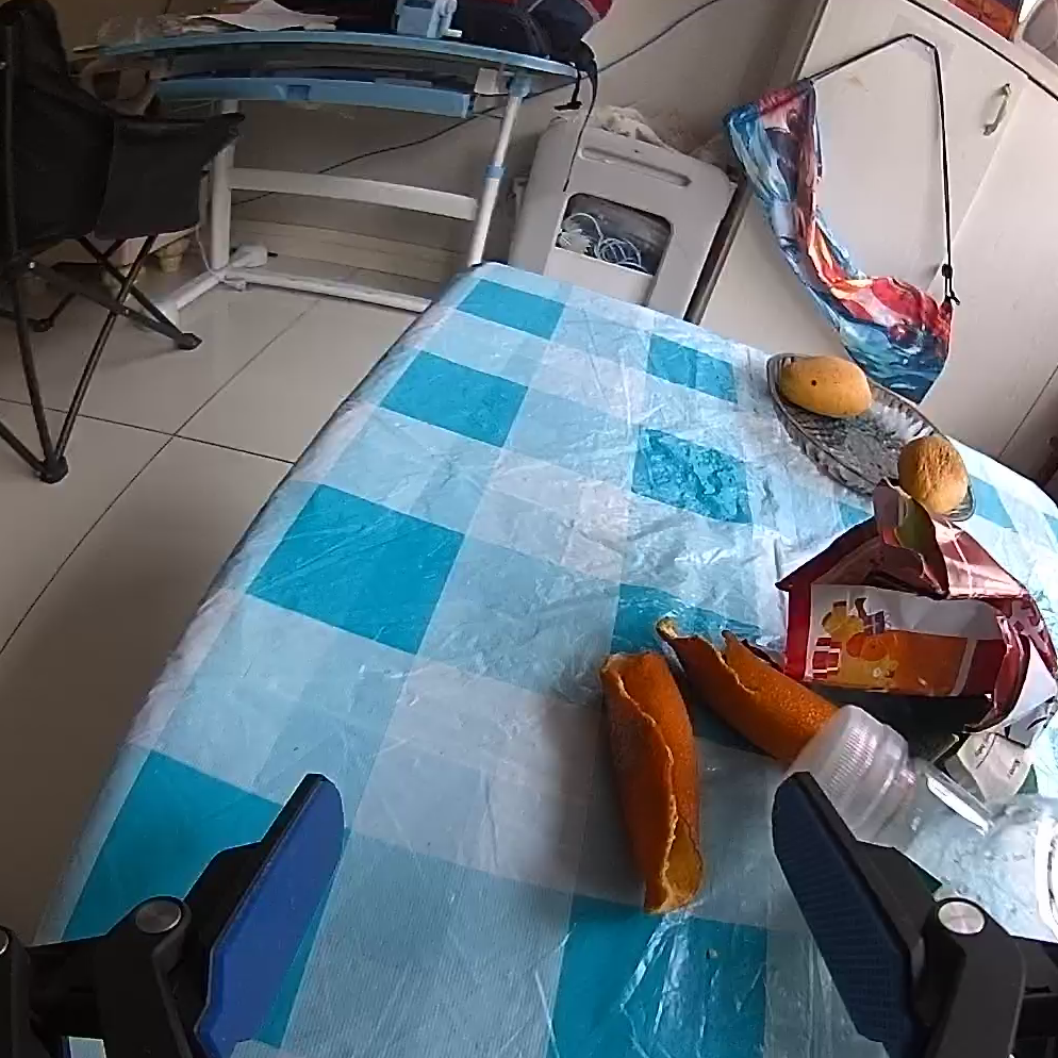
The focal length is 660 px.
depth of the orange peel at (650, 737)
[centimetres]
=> roughly 16.0 cm
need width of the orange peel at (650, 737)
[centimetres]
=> roughly 2.0 cm
